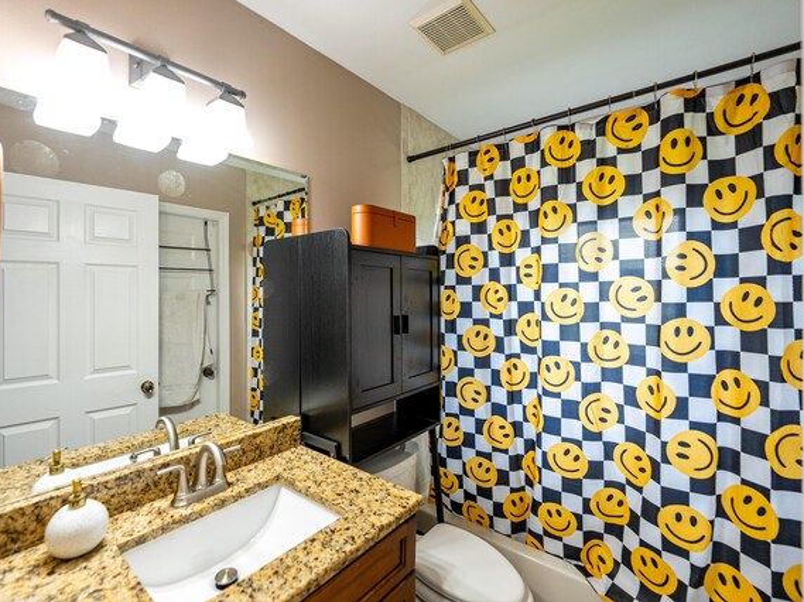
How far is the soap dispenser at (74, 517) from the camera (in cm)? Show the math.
Edge pixels: (95, 499), (58, 558)
Actual size ~ 14.1 cm
Apparent size = sqrt((95 - 58)**2 + (558 - 499)**2) = 70 px
Focal length ~ 360 px
Distance = focal length * actual size / apparent size = 360 * 14.1 / 70 = 72.5 cm
